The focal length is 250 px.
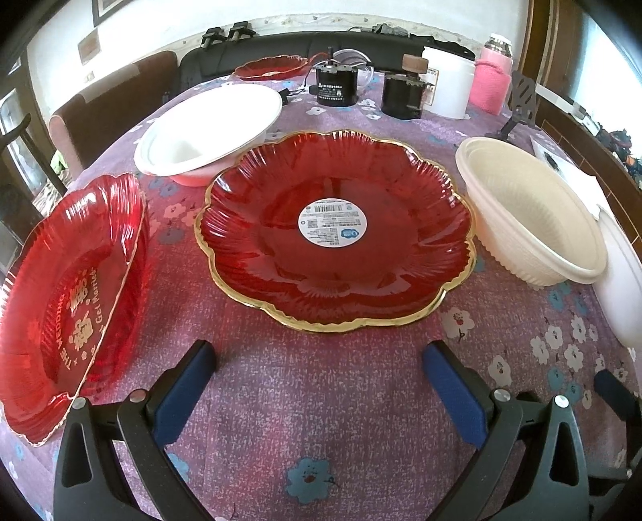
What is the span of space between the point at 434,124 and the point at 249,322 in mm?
316

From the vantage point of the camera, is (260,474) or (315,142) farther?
(315,142)

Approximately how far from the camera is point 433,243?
5.33 inches

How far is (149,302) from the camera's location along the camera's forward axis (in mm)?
124

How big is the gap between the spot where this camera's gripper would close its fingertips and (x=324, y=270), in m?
0.035

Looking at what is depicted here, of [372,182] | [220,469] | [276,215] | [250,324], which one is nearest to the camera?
[220,469]

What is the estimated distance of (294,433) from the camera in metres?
0.090

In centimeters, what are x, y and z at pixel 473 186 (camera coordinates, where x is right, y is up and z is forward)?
(9.0, 4.9, 11.8)

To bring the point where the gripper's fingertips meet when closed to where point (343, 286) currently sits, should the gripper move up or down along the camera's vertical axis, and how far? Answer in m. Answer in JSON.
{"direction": "up", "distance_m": 0.026}

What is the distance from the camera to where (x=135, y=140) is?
26.0cm

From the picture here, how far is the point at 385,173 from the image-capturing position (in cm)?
17.3

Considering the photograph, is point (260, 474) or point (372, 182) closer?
point (260, 474)

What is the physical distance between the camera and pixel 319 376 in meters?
0.105

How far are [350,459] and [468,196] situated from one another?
0.532ft

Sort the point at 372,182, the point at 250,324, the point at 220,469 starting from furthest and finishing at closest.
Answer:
1. the point at 372,182
2. the point at 250,324
3. the point at 220,469

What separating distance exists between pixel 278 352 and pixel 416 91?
0.321 meters

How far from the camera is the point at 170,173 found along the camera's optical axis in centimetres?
13.6

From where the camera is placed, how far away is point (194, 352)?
3.64 inches

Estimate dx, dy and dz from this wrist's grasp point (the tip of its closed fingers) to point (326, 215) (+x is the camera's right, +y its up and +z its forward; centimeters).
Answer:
(0.4, 7.1, 2.9)

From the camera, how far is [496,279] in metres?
0.133

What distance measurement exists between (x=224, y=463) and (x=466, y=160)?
0.219 m

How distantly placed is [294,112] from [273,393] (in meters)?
0.306

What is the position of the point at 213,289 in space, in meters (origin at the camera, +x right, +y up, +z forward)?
(-0.060, -0.011, 0.130)

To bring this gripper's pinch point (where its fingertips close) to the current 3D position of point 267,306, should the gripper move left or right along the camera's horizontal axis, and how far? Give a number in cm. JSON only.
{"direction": "left", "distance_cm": 2.0}

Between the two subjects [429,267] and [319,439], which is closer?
[319,439]

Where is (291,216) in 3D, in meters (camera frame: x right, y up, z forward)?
(-0.019, 0.035, 0.159)

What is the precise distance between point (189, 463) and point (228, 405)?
0.039 meters
